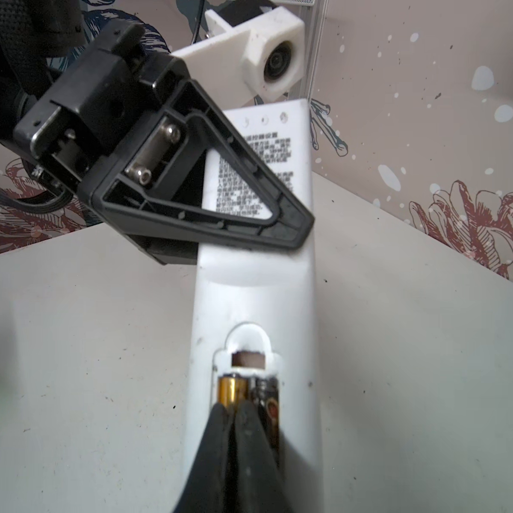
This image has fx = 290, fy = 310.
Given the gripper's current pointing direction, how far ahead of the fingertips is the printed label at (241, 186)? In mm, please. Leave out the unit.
59
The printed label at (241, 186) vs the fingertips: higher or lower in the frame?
higher
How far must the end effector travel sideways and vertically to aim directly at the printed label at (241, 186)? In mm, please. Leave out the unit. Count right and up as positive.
(5, 56)
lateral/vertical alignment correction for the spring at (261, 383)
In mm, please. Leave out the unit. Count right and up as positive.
(11, 8)
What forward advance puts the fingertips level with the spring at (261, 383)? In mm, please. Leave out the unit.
6
